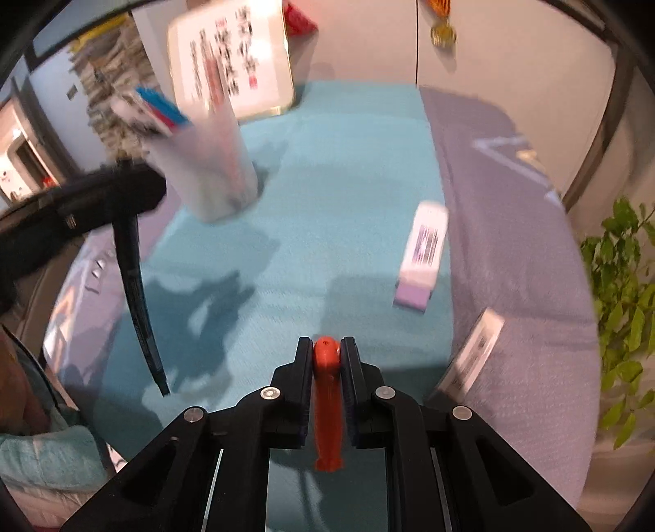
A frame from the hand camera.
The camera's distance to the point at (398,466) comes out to 4.6 cm.
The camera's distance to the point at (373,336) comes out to 14.1 cm.
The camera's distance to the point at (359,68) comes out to 45.7 cm.
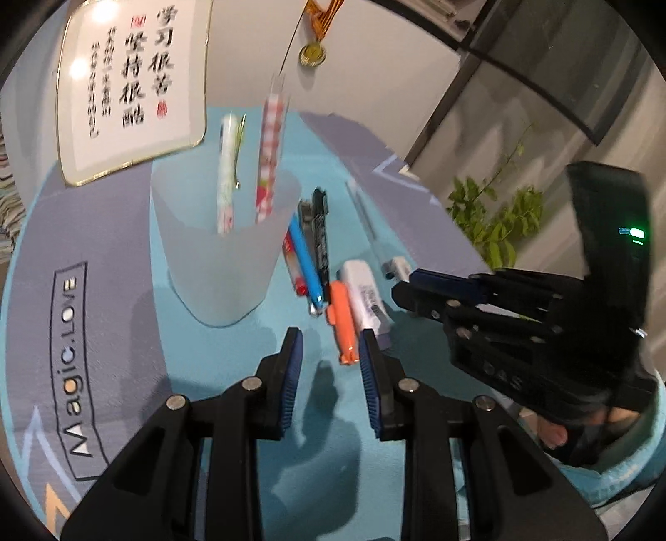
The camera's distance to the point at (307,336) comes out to 17.9 cm.
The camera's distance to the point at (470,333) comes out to 10.5 cm.
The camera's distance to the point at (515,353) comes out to 8.7 cm.
